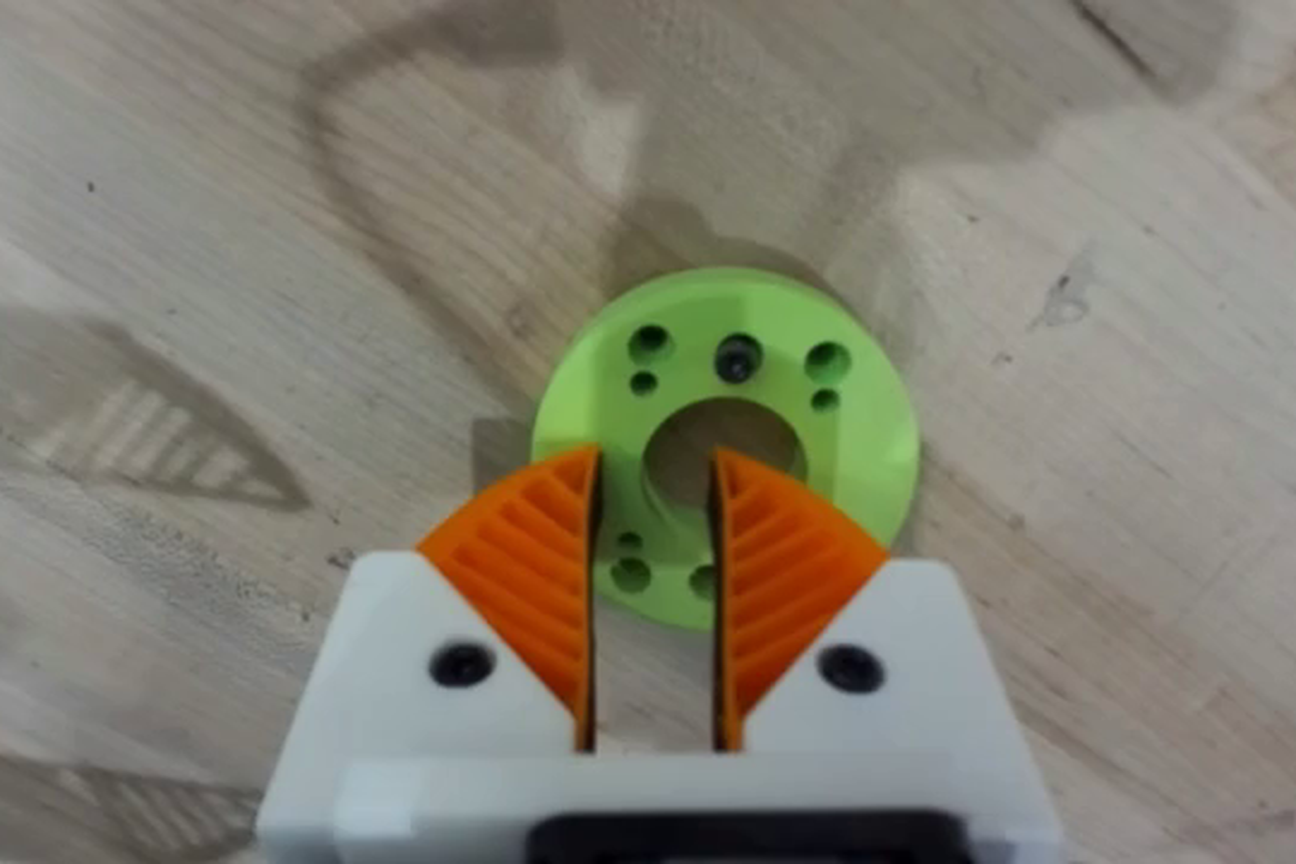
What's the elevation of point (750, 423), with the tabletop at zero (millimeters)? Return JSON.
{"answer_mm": 33}
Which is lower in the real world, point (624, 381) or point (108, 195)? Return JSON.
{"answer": "point (108, 195)"}
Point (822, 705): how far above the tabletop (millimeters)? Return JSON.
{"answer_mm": 124}
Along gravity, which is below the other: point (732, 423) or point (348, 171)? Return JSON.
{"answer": "point (348, 171)"}
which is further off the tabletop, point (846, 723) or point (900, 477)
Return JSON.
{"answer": "point (846, 723)"}
